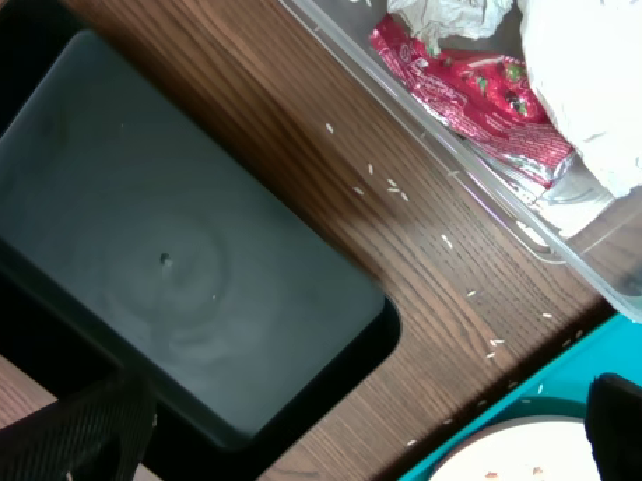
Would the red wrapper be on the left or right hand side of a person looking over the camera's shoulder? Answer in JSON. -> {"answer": "right"}
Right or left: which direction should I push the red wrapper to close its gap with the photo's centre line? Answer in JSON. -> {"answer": "left"}
